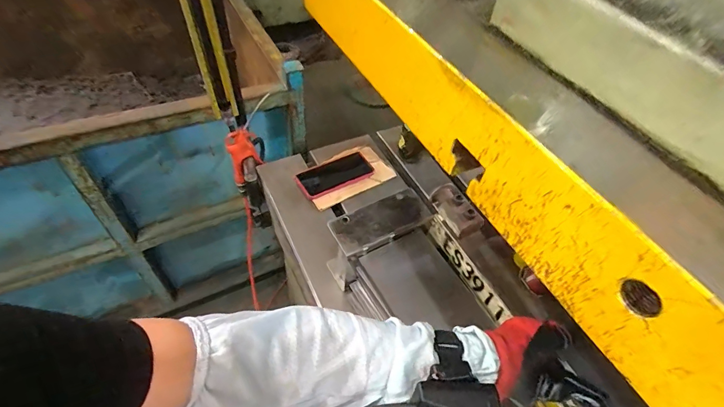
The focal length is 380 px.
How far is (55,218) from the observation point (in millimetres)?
1012

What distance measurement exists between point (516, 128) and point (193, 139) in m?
0.969

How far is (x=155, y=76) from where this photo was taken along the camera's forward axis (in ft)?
5.617

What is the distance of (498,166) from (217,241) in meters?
1.335

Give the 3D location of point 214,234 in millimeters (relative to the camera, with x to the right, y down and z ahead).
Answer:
(-548, 115, 1412)

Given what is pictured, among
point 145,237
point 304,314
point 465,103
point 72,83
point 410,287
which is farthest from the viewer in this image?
point 72,83

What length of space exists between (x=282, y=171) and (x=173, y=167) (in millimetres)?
450

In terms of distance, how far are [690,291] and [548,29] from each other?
0.690 ft

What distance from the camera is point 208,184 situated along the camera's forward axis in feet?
3.987

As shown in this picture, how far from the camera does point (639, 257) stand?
20.8 cm

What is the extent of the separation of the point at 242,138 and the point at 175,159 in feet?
1.199

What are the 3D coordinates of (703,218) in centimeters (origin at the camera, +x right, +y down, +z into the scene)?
(19.1, 0.8, 21.5)

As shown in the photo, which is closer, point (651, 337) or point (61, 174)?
point (651, 337)

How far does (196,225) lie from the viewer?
1306 mm

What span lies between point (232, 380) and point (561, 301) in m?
0.239

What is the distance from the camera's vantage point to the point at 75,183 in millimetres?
946

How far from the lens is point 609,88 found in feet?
0.877

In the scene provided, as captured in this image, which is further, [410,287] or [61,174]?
[61,174]

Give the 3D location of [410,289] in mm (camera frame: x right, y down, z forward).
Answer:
(73, 129, 575)

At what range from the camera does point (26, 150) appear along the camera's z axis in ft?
2.741

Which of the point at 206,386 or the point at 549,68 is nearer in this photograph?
the point at 206,386

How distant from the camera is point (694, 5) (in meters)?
0.228

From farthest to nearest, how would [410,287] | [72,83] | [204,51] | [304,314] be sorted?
1. [72,83]
2. [204,51]
3. [410,287]
4. [304,314]
